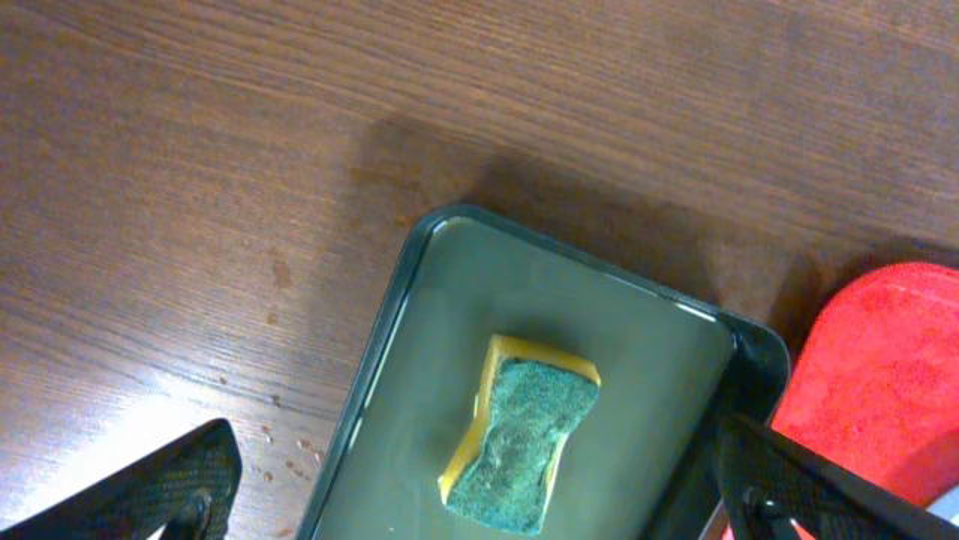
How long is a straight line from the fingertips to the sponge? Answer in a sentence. That's about 146 millimetres.
